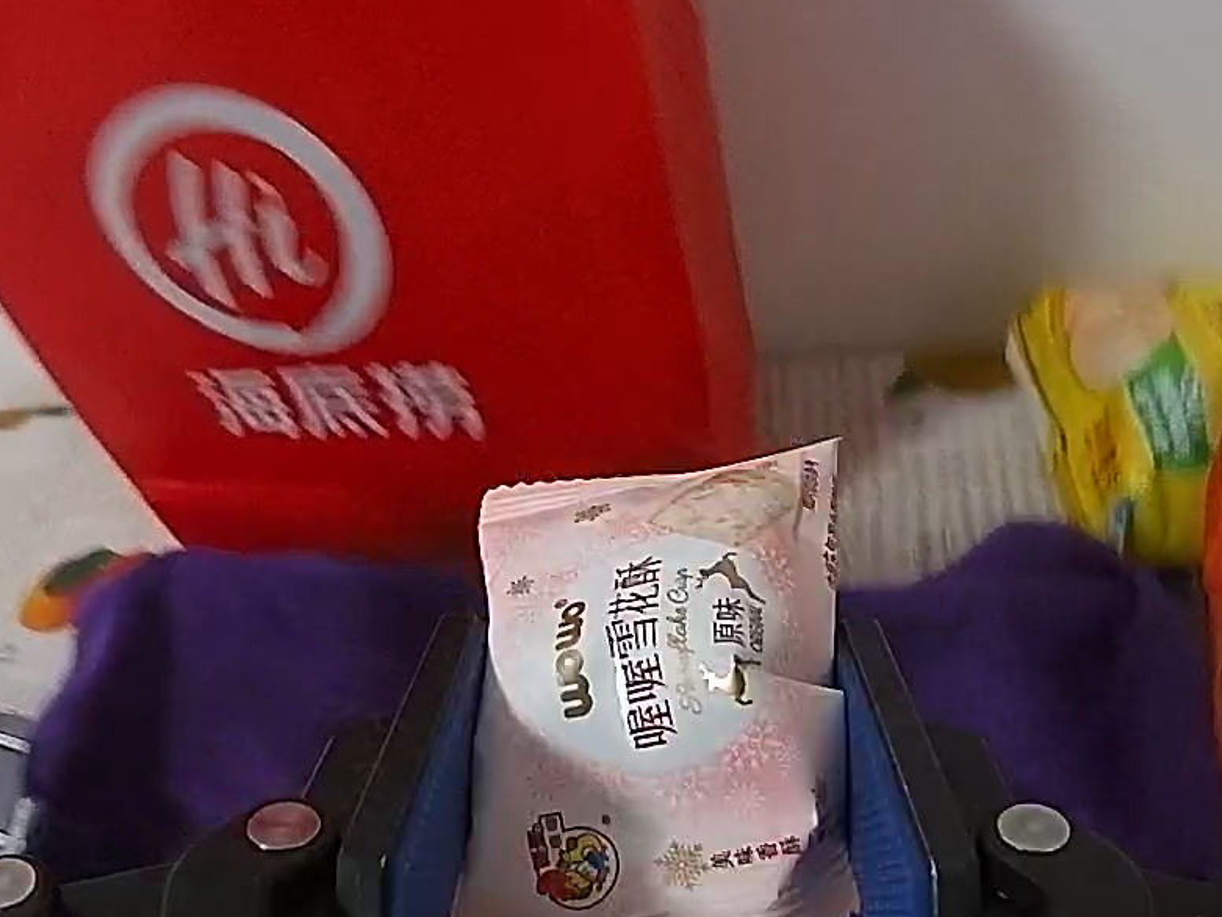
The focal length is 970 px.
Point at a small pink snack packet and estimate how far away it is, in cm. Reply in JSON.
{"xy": [661, 756], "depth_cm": 9.9}
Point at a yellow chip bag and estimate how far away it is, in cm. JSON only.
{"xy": [1139, 374], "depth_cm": 27.7}
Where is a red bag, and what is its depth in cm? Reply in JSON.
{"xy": [296, 79], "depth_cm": 19.6}
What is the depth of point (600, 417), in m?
0.27
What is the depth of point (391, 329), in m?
0.25
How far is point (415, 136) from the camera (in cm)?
20.6
